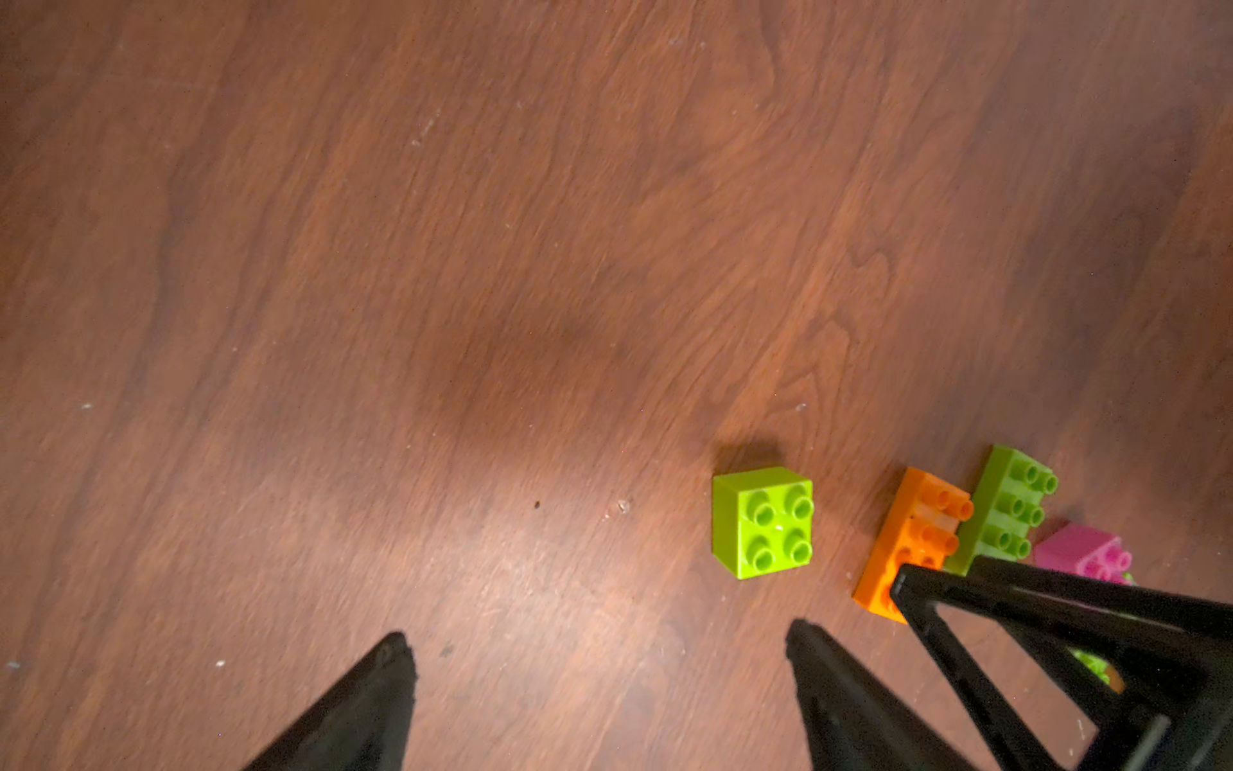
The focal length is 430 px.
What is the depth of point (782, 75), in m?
0.161
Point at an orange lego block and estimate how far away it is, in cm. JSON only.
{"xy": [931, 507], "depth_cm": 19.5}
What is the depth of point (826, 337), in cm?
18.1
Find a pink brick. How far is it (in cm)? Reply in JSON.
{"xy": [1085, 552], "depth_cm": 22.0}
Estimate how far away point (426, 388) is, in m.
0.142
